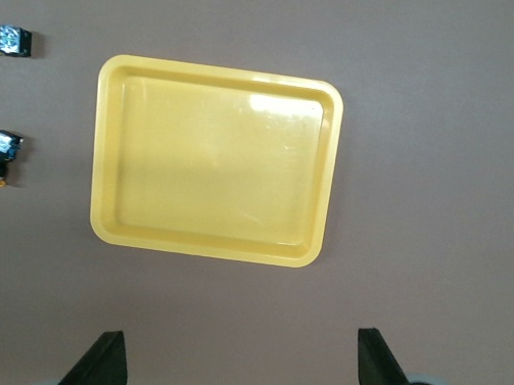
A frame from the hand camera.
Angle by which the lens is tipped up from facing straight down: 9 deg
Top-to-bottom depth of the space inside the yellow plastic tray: 28 millimetres
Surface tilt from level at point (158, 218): 0 deg
